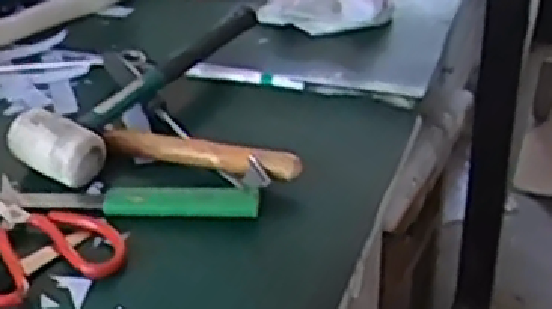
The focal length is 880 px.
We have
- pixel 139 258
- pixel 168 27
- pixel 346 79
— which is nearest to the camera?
pixel 139 258

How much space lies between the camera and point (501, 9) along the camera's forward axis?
2.845ft

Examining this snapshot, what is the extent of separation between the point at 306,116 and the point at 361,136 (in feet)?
0.162

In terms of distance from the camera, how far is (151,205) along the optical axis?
65.6cm

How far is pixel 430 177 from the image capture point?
3.990ft

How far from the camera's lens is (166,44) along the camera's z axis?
0.863m

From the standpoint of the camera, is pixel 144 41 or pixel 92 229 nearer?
pixel 92 229

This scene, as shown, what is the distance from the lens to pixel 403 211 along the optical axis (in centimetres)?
119.7

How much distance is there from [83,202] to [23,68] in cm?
24.2

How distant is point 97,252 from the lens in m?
0.624

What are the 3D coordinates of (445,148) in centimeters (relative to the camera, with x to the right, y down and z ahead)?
(23.8, -0.9, 125.7)

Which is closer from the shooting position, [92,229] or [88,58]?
[92,229]

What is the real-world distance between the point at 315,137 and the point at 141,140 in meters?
0.153

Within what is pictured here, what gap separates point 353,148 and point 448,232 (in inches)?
40.77

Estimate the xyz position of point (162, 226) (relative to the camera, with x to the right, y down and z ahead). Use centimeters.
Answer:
(-8.4, 5.3, 64.5)

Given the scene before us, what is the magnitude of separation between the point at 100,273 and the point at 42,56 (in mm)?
334

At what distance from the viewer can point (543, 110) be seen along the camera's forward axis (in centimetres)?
214.7

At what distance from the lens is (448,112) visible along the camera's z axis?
4.213 ft

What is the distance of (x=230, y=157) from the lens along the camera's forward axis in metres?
0.676

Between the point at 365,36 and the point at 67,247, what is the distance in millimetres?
378

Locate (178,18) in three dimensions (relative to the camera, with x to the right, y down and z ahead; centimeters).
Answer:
(-10.1, -14.0, 90.6)

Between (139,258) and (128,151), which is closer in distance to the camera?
(139,258)

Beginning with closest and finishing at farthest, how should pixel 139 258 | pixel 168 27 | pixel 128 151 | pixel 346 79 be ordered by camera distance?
pixel 139 258 → pixel 128 151 → pixel 346 79 → pixel 168 27
